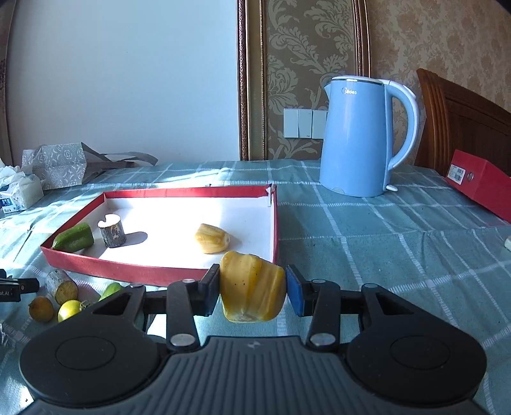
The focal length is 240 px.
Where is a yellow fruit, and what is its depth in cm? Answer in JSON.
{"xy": [252, 287], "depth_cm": 12.2}
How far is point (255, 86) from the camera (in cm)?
62.3
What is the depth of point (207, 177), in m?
0.539
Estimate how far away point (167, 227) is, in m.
0.329
